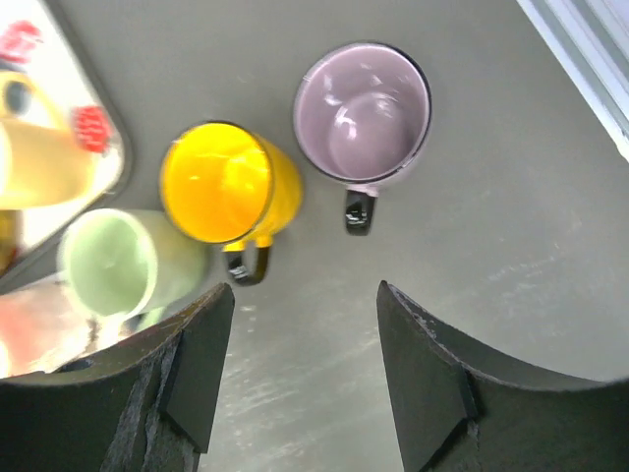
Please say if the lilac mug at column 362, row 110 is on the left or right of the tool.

The lilac mug at column 362, row 110? right.

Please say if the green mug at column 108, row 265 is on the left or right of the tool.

The green mug at column 108, row 265? left.

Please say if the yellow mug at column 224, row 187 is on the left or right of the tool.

The yellow mug at column 224, row 187? left.

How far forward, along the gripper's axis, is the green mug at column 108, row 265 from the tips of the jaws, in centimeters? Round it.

12 centimeters more.

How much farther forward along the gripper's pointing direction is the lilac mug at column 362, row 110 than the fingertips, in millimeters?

Around 217 millimeters forward.

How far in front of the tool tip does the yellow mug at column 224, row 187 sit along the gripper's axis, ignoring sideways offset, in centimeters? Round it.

Looks like 19 centimeters.

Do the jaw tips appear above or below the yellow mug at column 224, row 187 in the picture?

The jaw tips appear below the yellow mug at column 224, row 187 in the picture.

